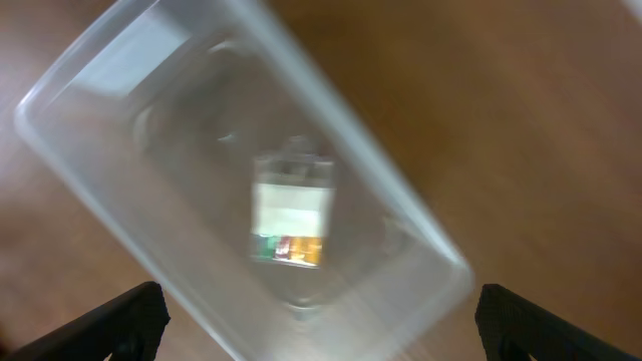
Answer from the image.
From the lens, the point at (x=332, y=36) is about 0.323 m away.
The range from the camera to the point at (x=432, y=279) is 0.350 m.
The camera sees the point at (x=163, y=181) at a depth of 0.337 m.
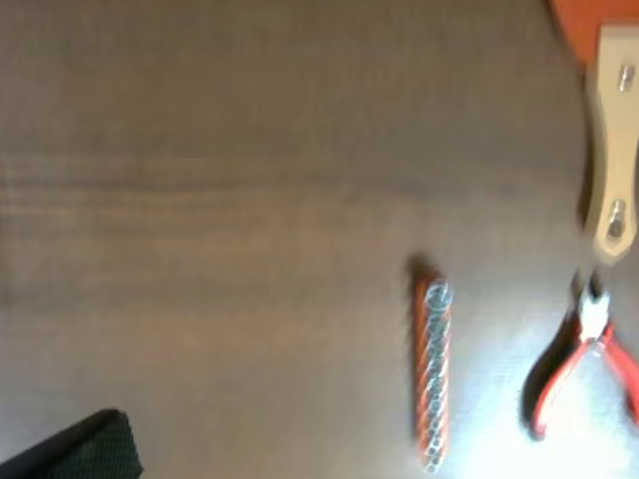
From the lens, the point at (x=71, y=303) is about 0.331 m away.
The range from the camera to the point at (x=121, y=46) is 0.303 m.
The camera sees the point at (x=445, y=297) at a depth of 0.304 m.
